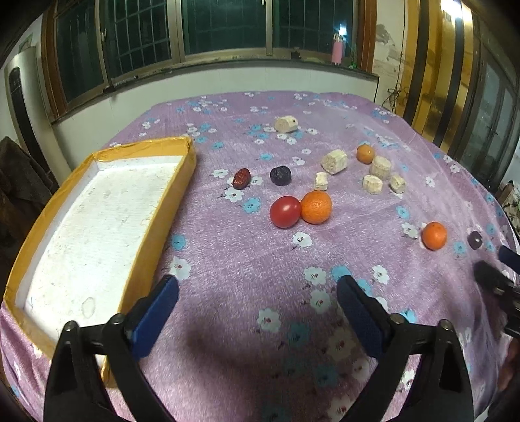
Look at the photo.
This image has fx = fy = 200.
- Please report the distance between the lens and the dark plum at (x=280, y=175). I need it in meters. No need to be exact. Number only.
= 0.23
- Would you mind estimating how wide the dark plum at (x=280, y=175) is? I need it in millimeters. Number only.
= 25
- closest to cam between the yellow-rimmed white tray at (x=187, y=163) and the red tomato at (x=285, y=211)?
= red tomato
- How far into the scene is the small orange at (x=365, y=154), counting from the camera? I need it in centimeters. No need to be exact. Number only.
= 27
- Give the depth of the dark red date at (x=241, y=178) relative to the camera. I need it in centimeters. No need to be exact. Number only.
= 23
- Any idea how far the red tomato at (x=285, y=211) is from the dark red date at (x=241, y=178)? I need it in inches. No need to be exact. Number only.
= 3
